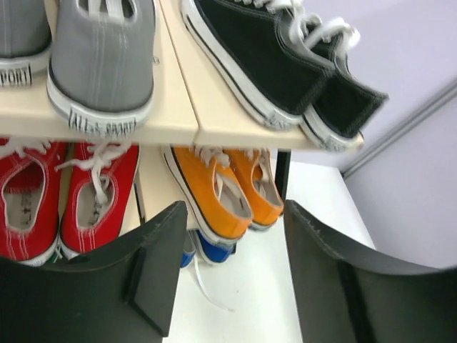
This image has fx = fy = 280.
- How far is it from the fingertips to the grey shoe at (26, 39)? Answer in metres.
- about 0.155 metres
- What about the black shoe at (248, 37), within 0.088 metres of the jaw tips? True or false?
- false
